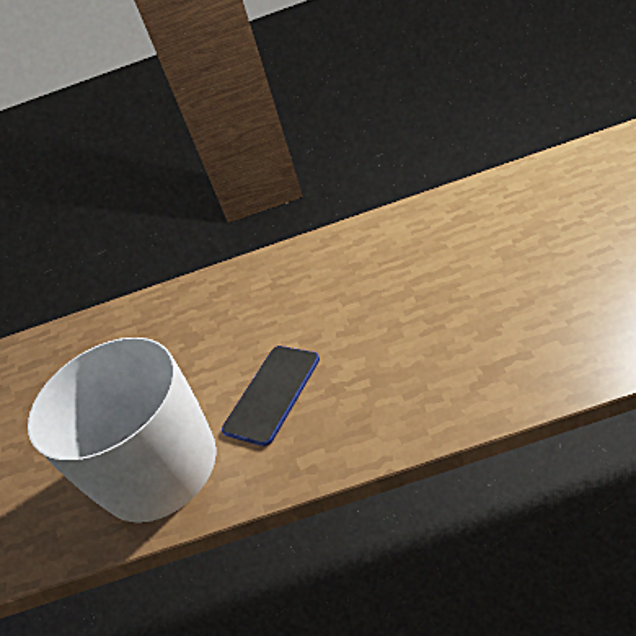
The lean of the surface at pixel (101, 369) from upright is 1°.
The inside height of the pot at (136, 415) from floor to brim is 0.136 m.
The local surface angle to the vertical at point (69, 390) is 1°.
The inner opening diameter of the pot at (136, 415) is 0.163 m.
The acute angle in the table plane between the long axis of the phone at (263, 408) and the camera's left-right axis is 64°.
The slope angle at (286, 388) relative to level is 1°.
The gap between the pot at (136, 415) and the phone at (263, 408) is 0.012 m.
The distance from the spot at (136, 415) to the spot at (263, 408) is 0.170 m.
